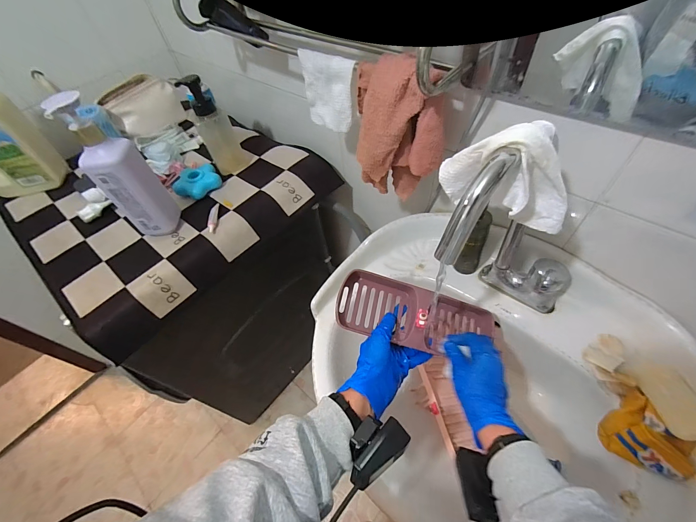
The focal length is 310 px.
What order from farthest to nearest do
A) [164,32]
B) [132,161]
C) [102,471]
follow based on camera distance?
1. [102,471]
2. [164,32]
3. [132,161]

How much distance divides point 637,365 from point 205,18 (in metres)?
0.949

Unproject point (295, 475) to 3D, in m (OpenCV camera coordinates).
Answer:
(-0.047, 0.192, 0.273)

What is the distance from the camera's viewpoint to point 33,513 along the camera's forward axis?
1022mm

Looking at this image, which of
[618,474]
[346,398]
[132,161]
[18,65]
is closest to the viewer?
[346,398]

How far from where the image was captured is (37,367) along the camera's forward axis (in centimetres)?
133.6

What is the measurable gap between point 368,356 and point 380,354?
0.056 ft

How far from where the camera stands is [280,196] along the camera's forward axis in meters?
0.678

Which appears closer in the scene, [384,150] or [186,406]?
[384,150]

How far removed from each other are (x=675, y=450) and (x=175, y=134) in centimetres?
110.1

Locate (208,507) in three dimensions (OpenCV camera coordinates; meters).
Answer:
(-0.107, 0.190, 0.235)

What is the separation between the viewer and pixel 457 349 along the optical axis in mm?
440

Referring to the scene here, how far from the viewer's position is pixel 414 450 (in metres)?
0.507

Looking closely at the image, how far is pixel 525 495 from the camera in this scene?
11.22 inches

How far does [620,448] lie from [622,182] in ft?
1.137

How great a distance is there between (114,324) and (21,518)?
112.2 cm

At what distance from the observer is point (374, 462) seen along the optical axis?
11.88 inches

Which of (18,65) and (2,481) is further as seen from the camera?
(2,481)

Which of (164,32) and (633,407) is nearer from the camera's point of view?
(633,407)

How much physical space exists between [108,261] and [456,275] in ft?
2.208

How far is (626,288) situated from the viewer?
1.527ft

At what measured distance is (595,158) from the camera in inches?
15.58

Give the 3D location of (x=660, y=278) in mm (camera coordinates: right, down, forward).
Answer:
(461, 25, 449)
